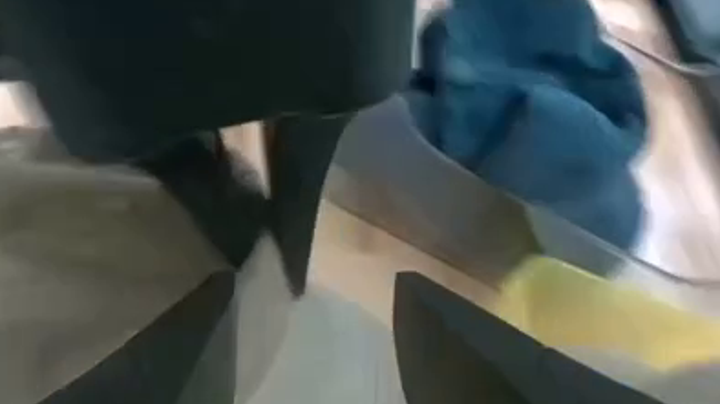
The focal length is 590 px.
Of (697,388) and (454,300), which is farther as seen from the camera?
(697,388)

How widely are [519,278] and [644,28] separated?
0.40 meters

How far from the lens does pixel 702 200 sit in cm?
49.0

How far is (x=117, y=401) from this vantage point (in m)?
0.06

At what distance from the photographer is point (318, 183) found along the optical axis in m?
0.15

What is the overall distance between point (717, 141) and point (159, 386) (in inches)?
22.37

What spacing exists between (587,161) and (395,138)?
8.9cm

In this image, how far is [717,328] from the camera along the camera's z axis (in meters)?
0.32

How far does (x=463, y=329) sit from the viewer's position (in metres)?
0.08

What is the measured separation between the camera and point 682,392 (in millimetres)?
281

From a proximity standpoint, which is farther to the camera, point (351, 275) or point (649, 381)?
point (351, 275)

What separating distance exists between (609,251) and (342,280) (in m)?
0.14

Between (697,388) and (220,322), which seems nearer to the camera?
(220,322)

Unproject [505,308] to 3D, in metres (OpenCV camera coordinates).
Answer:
(0.069, 0.052, 0.303)

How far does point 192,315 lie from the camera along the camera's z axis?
0.268 ft

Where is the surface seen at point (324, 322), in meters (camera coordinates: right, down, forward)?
(-0.020, 0.064, 0.317)

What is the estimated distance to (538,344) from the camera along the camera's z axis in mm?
81
